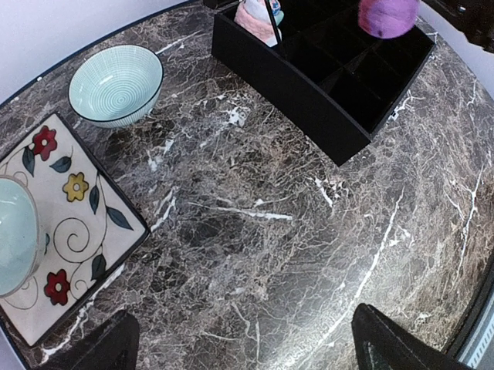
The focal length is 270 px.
Is the patterned tray near (93, 227) inside 40 cm of the manipulator's finger tips? Yes.
